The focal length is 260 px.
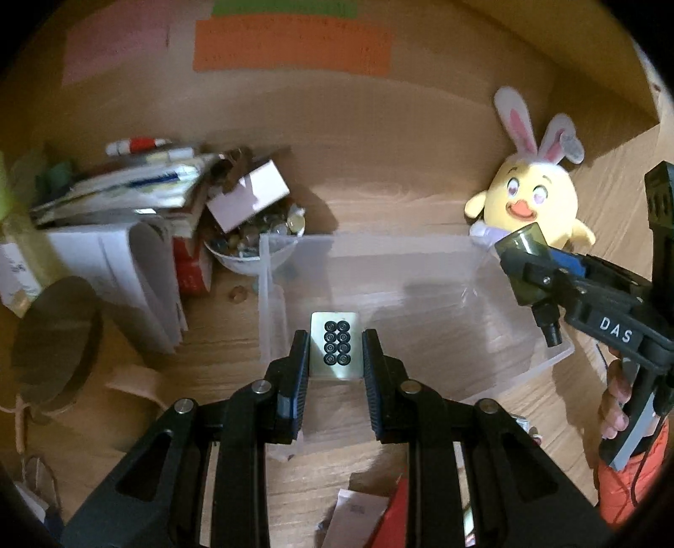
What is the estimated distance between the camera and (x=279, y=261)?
223 mm

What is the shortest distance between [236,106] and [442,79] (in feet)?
0.81

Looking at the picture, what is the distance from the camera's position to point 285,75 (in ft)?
0.67

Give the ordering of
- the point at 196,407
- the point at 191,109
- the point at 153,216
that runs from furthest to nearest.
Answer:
the point at 191,109, the point at 153,216, the point at 196,407

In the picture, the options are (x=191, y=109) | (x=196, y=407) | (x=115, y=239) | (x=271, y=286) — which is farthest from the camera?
(x=191, y=109)

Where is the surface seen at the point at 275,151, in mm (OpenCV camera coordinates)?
(-69, -136, 262)

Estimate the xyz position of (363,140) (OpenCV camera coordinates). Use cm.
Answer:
(3.1, -15.8, 27.9)

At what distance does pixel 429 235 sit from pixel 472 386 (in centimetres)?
15.4

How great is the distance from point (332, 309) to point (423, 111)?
0.863ft

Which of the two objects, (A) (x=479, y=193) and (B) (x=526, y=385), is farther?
(A) (x=479, y=193)

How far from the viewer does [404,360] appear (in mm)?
225

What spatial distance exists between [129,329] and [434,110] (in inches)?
15.68

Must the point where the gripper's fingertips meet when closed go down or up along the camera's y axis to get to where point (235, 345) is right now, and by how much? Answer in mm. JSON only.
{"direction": "down", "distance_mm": 31}

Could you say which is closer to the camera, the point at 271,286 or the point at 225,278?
the point at 271,286

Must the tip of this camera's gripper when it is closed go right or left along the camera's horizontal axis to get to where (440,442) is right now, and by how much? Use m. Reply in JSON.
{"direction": "right", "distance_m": 0.026}

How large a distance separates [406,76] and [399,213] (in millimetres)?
198

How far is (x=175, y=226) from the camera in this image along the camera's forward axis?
0.583 feet

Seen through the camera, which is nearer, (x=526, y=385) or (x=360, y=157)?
(x=526, y=385)

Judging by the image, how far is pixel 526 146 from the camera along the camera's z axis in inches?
10.88

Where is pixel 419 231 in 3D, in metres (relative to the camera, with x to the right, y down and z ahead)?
(0.133, -0.067, 0.401)

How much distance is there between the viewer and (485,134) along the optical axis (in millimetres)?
301

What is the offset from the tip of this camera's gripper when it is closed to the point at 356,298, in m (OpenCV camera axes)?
(0.020, -0.008, 0.140)

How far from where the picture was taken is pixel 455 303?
28.4cm

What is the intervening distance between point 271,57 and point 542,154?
15.12 inches

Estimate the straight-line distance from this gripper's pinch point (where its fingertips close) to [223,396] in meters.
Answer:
0.12

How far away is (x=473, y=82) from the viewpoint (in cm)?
24.1

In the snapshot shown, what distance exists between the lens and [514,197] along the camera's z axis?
288mm
